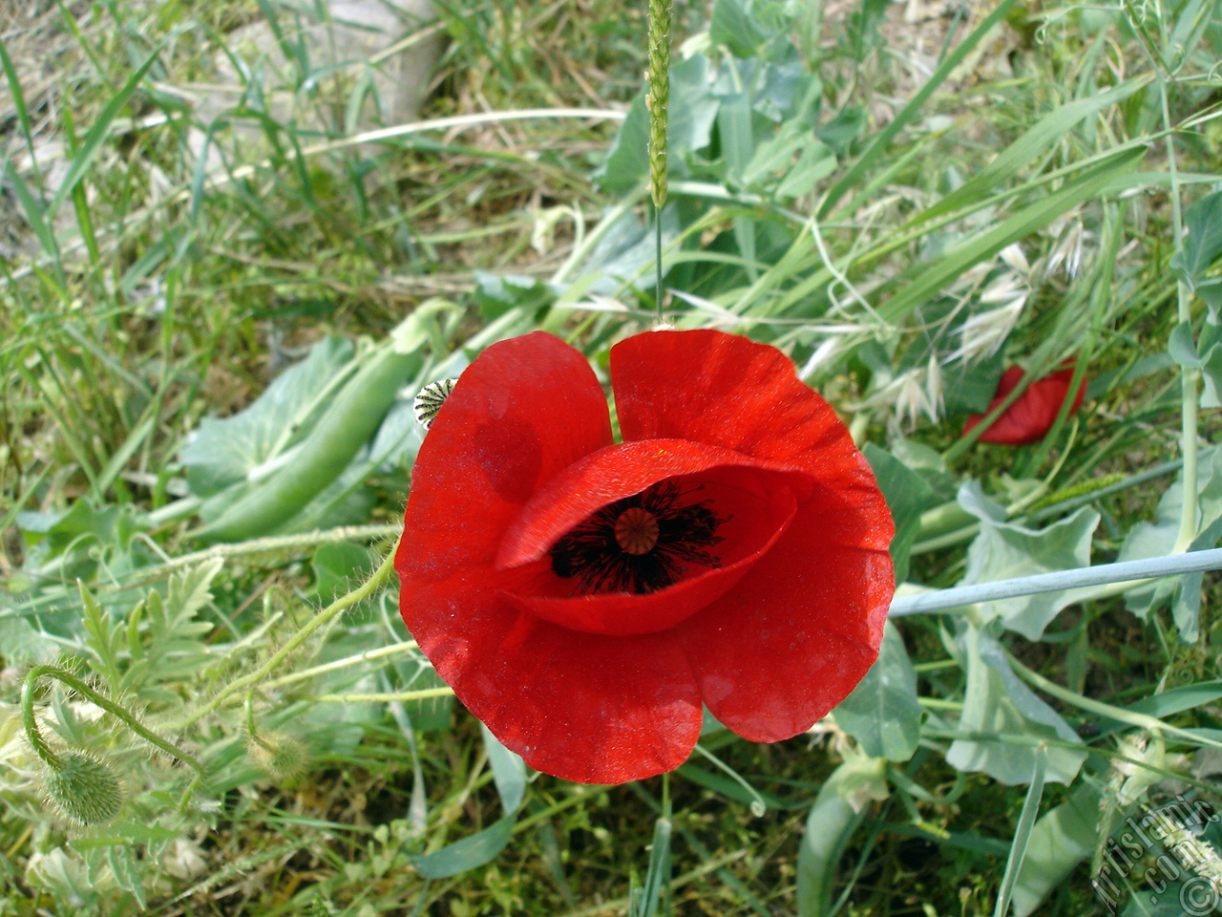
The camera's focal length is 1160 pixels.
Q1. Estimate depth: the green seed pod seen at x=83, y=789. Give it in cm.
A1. around 18 centimetres

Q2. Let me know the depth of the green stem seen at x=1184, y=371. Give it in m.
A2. around 0.21 metres

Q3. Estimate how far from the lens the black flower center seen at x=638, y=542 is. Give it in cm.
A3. around 20 centimetres

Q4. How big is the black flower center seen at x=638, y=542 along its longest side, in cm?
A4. around 3 centimetres

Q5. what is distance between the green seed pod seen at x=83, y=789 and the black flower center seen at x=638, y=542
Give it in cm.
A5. around 10 centimetres

